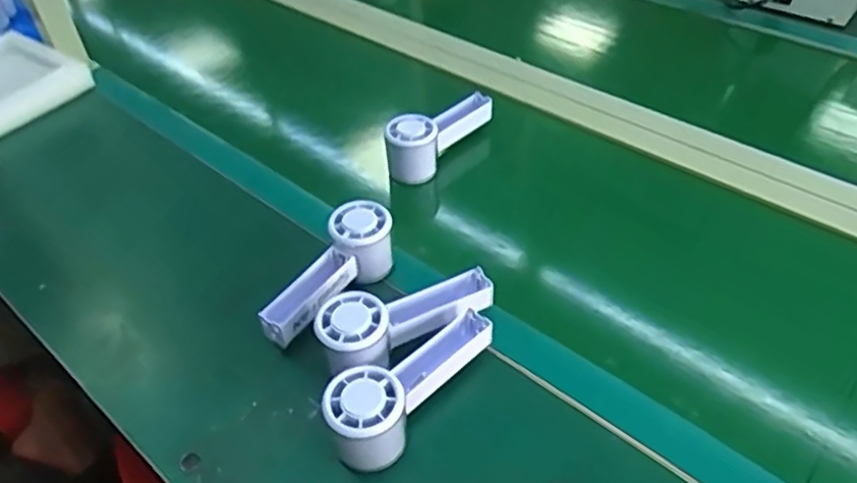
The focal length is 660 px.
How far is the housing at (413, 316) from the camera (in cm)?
55.4
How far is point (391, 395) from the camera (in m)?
0.480
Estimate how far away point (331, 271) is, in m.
0.568
